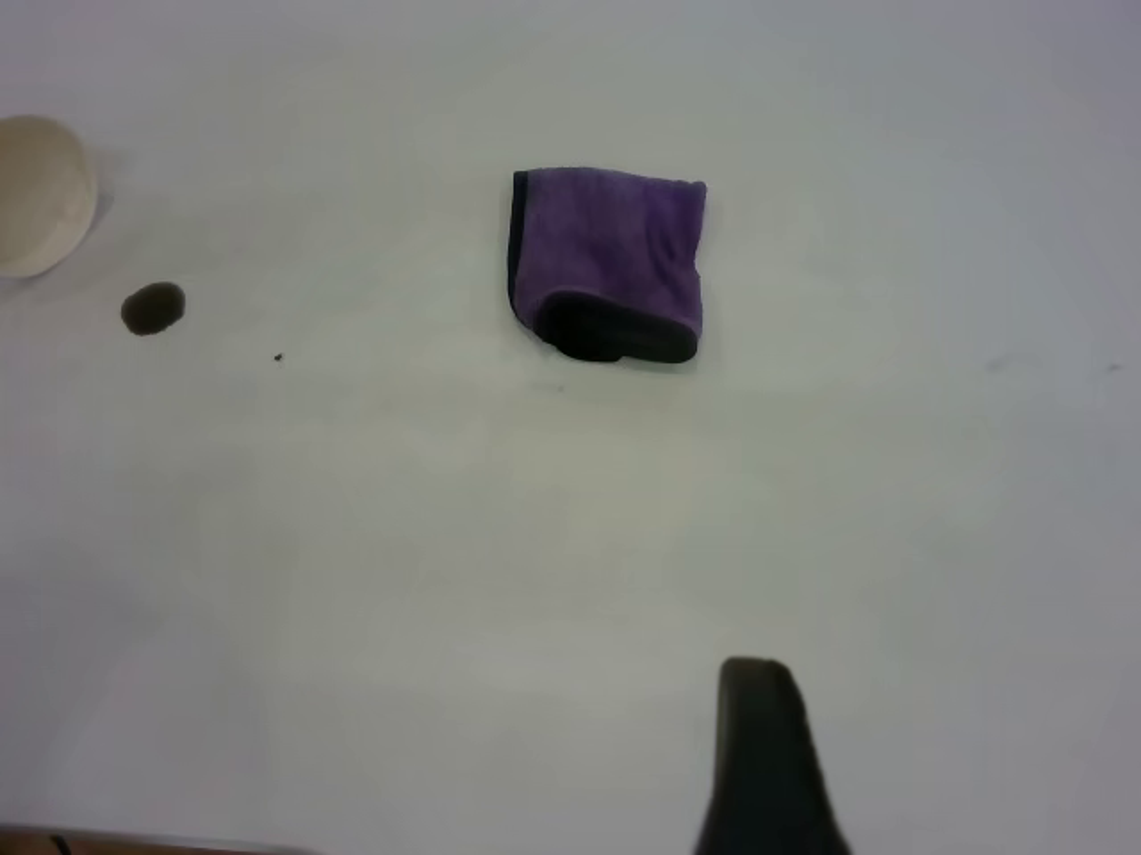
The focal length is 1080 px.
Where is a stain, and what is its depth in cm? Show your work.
Location: (155, 307)
Endpoints: (124, 323), (183, 294)
Size in the image = sqrt((183 - 124)**2 + (323 - 294)**2) = 66 px
Actual size ~ 3.5 cm
Depth = focal length * actual size / size in the image = 1080 * 3.5 / 66 = 57.3 cm
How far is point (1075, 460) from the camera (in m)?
0.529
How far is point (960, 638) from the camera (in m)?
0.485
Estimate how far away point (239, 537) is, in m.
0.523
